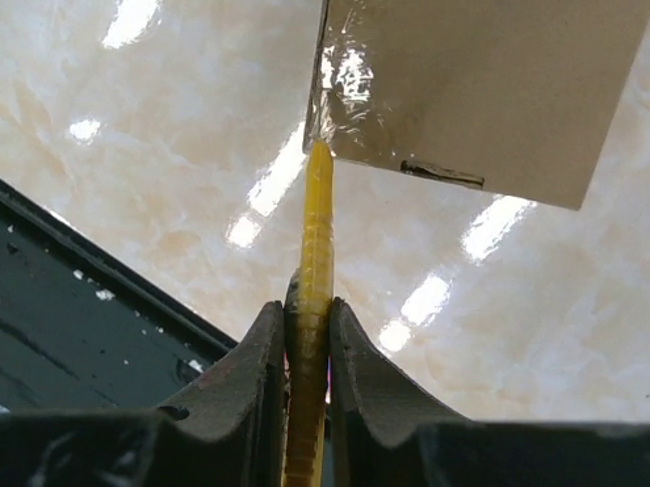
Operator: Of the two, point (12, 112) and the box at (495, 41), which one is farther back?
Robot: Point (12, 112), I'd say.
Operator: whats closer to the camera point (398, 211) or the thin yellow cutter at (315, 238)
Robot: The nearer one is the thin yellow cutter at (315, 238).
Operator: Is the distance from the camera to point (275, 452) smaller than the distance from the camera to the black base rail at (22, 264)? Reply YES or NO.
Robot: YES
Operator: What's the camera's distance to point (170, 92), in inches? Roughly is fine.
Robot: Roughly 10 inches.
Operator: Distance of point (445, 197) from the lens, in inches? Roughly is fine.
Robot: It's roughly 10 inches from the lens.
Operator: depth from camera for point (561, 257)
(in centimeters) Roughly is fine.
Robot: Looks like 25 centimeters.
